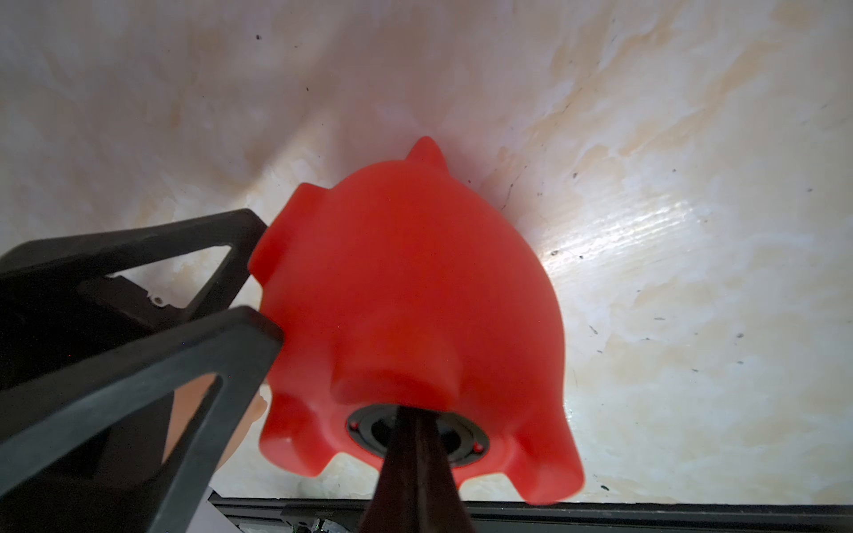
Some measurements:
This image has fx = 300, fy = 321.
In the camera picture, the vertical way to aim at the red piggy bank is up.
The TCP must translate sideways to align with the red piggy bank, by 0.2 cm left.
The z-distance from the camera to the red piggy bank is 7.1 cm.
